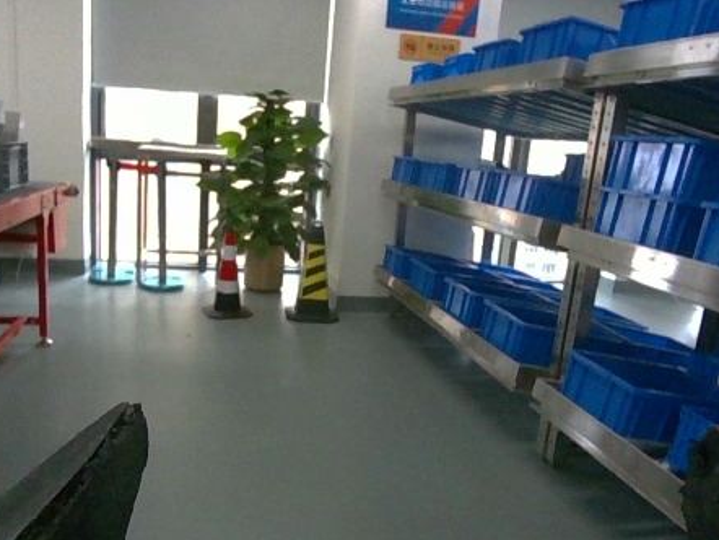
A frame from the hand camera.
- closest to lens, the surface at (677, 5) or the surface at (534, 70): surface at (677, 5)
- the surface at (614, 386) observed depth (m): 2.01
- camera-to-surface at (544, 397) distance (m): 2.30
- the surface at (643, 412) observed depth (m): 1.95
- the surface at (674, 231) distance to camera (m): 1.85
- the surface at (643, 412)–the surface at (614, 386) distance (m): 0.11
